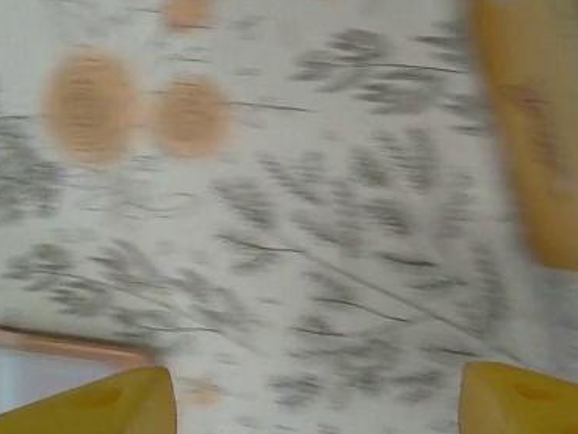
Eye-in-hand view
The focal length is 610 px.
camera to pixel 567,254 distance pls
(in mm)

158

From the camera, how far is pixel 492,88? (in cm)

17.1

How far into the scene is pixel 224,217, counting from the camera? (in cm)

21.4

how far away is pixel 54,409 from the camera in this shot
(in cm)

8.0

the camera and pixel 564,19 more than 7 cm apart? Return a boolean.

True

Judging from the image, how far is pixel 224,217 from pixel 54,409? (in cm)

13.7

